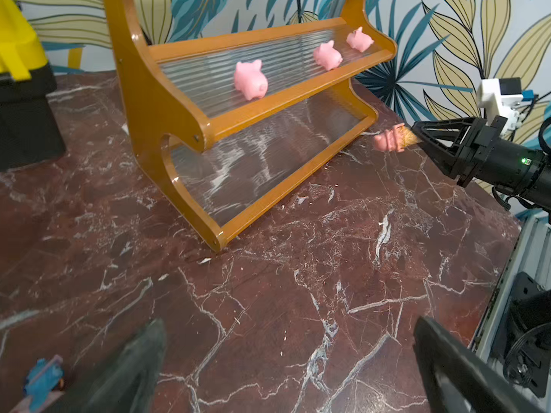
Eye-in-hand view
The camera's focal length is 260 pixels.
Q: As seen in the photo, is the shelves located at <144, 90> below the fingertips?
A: No
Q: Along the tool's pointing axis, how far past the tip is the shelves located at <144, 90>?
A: 210 mm
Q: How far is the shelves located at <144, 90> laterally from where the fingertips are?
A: Left 146 mm
